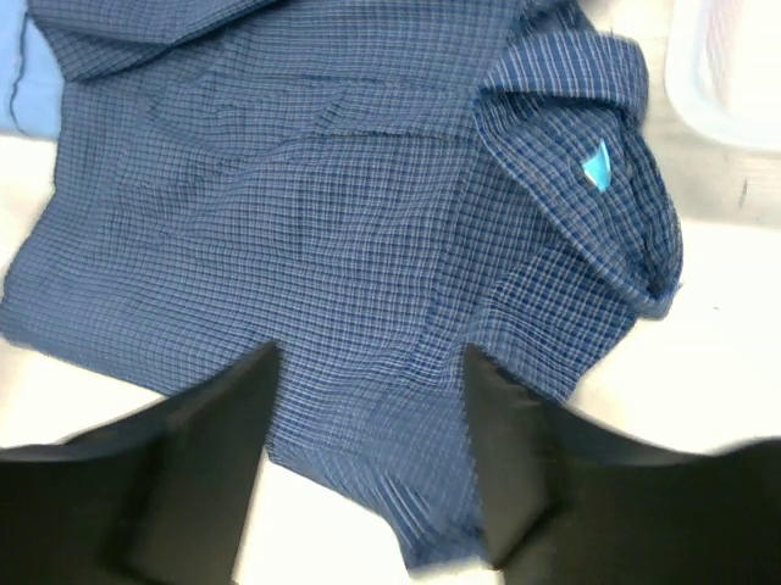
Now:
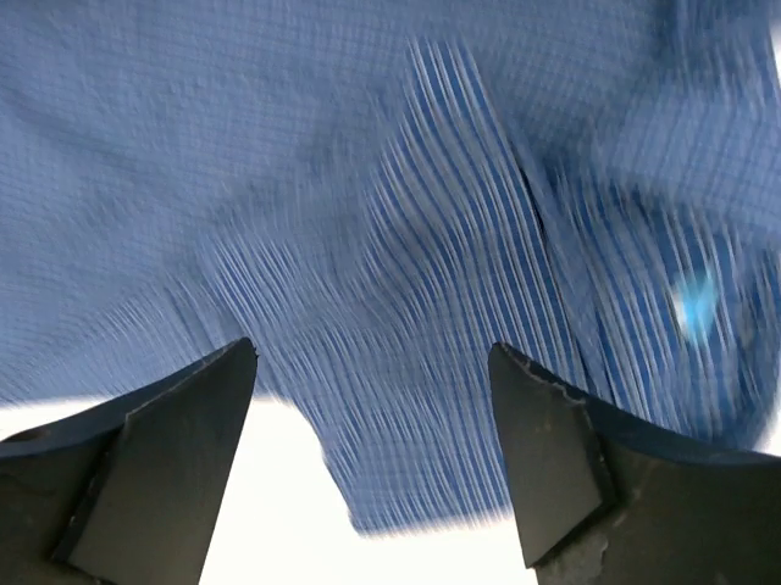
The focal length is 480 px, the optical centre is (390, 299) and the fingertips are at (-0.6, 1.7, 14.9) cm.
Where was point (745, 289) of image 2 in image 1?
[622, 150]
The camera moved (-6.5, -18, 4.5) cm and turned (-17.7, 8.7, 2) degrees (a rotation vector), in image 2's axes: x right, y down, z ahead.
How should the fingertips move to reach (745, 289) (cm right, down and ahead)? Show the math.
Same point in image 1: (622, 150)
Lens distortion: small
Corrected for the turn = (622, 150) rotated by (17.7, -8.7, -2) degrees = (558, -28)
Disparity in y = -28 - 289 = -317 px
Pixels from centre = -28 - 299 = -327 px
Depth = (focal length · move down - pixels from centre · move ahead) / disparity = (480 · (-18) - (-327) · 4.5) / (-317) = (-8640 - (-1471.5)) / (-317) = -7168.5 / (-317) = 22.6 cm
Right of the camera ≈ 16.9 cm
Down from the camera ≈ -0.5 cm
Offset = (right, down, depth) - fingertips = (16.9, -0.5, 22.6) - (-0.6, 1.7, 14.9) = (17.5, -2.2, 7.7) cm
Is that point where the fingertips would close? no
